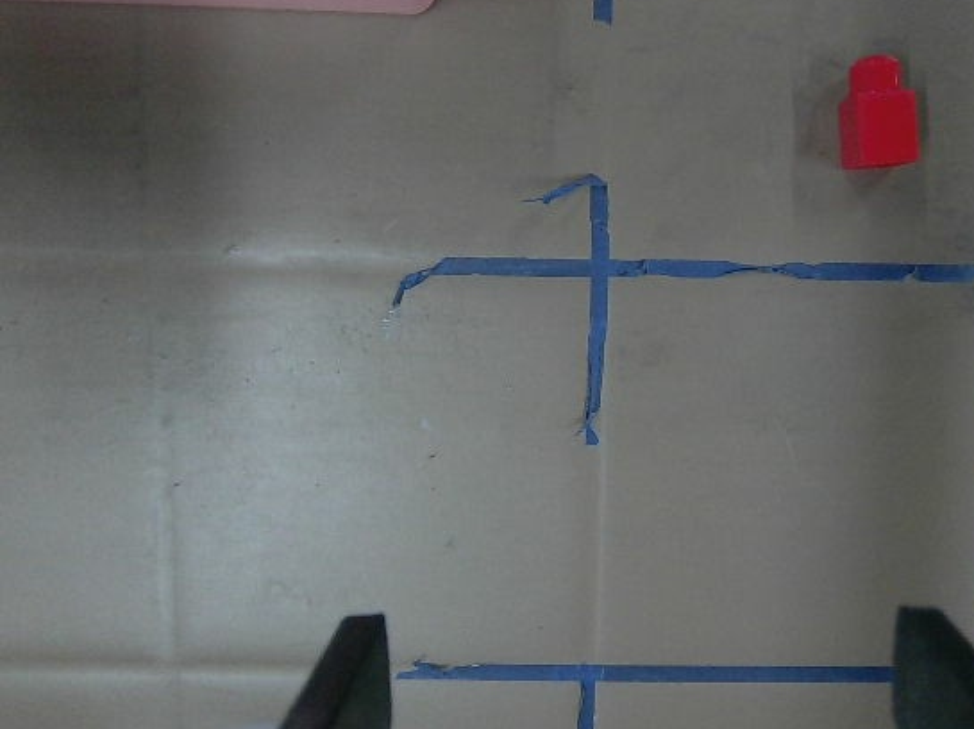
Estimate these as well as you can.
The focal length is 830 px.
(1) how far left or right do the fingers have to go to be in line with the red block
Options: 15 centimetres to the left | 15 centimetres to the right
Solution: 15 centimetres to the right
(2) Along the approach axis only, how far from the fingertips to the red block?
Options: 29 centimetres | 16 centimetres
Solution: 29 centimetres
